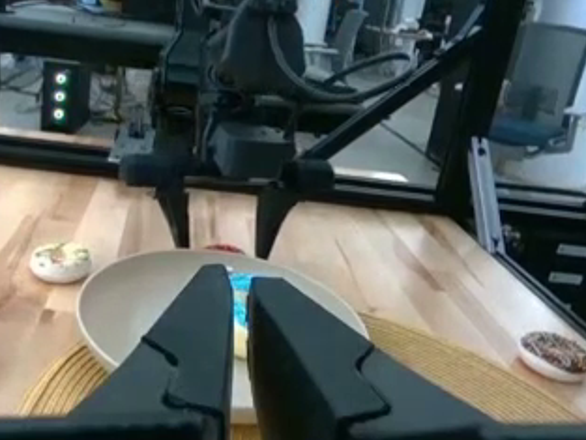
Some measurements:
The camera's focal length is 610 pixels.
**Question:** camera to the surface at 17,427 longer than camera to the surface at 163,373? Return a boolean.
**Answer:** False

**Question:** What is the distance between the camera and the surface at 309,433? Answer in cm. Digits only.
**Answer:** 7.1

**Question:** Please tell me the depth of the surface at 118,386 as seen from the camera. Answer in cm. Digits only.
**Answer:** 6.2

